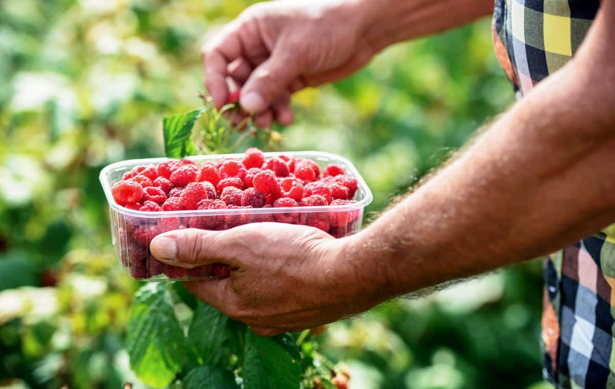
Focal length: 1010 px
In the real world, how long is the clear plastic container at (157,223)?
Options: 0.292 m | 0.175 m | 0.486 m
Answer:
0.175 m
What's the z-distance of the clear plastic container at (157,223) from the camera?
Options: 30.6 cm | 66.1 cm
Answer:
66.1 cm
